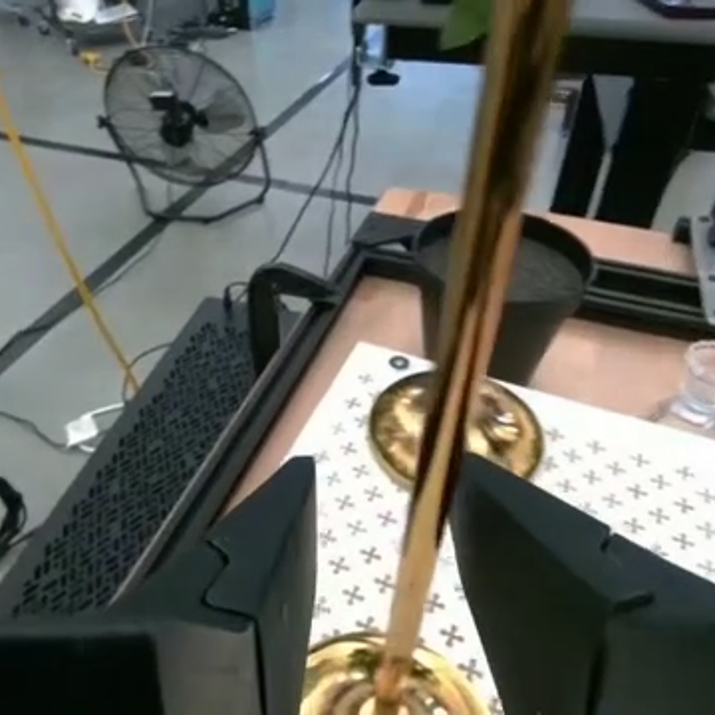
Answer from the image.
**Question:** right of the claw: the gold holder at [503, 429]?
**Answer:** yes

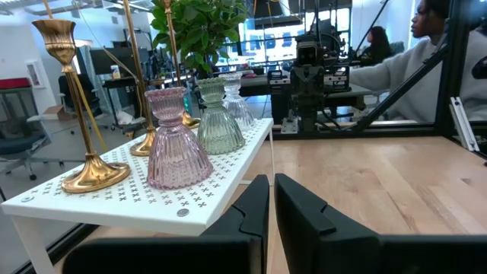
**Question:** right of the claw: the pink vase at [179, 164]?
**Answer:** no

